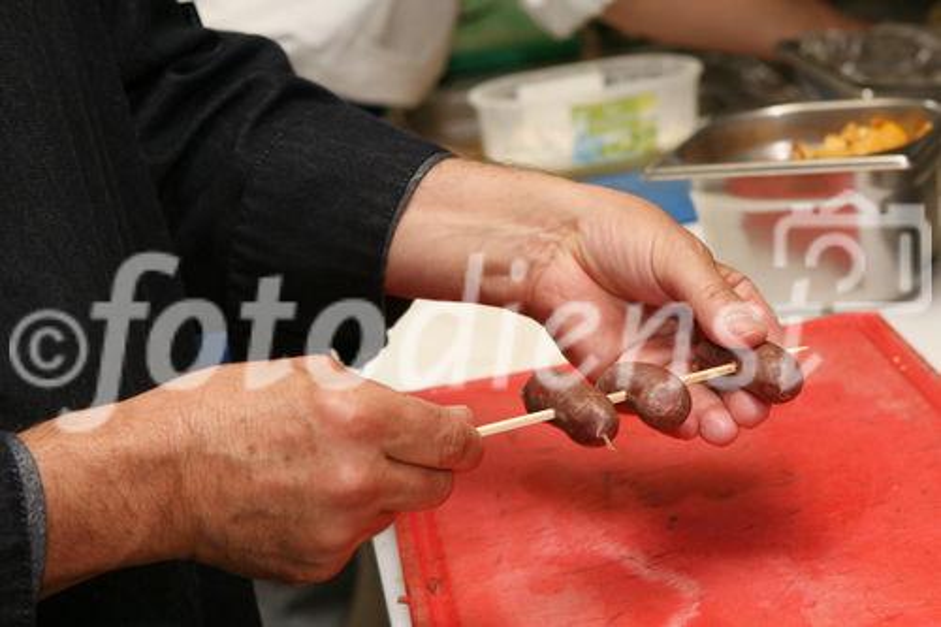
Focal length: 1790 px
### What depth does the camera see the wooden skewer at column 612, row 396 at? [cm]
83.5 centimetres

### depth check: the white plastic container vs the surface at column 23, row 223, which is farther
The white plastic container

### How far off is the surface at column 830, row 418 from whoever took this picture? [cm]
90.6 centimetres

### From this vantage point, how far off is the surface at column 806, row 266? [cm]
103.3 centimetres

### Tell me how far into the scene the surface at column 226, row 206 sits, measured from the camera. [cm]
91.6 centimetres

